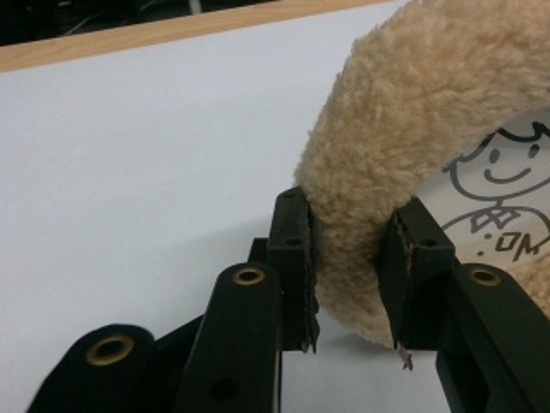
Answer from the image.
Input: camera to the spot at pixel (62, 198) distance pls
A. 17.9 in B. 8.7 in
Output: B. 8.7 in
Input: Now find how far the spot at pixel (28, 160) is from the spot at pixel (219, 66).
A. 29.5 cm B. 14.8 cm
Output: B. 14.8 cm
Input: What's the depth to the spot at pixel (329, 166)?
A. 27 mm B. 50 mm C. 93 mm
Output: C. 93 mm
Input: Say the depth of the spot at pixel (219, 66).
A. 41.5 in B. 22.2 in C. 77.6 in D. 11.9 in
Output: D. 11.9 in
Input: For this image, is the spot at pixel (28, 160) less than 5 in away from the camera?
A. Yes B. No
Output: B. No
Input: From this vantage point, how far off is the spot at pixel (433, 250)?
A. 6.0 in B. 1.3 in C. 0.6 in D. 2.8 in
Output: D. 2.8 in
